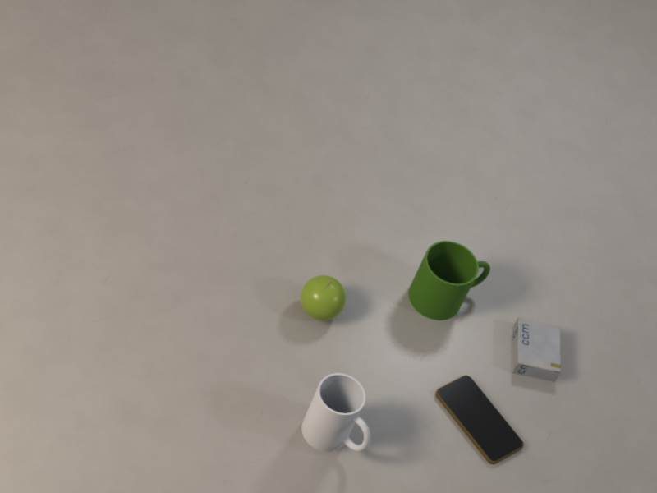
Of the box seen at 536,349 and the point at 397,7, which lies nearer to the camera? It's the box seen at 536,349.
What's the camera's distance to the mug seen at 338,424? Roughly 7.2 ft.
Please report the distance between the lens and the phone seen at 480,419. Somewhere near 7.6 ft.
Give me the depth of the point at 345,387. Depth: 7.3 ft.
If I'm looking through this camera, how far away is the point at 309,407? About 7.3 ft.
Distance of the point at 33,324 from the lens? It's about 7.4 ft away.
